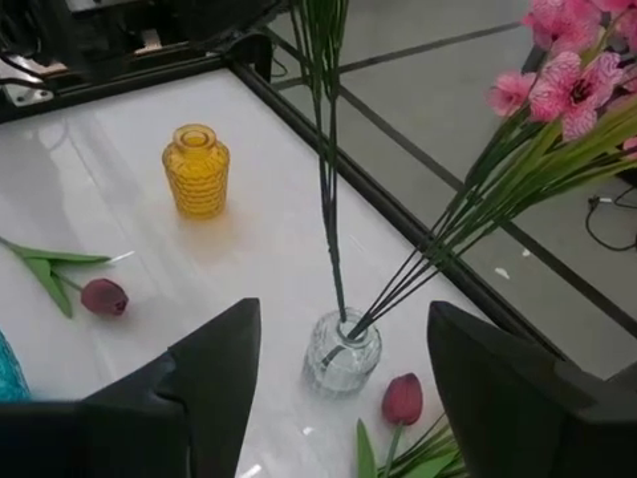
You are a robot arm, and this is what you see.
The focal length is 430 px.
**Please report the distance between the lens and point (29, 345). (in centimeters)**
38.4 cm.

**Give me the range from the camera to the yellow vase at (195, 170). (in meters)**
About 0.457 m.

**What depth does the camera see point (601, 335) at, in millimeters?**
I'd say 1566 mm.

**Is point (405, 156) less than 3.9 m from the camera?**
Yes

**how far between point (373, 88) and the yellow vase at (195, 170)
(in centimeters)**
roughly 209.2 cm

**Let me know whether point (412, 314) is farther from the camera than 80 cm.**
No

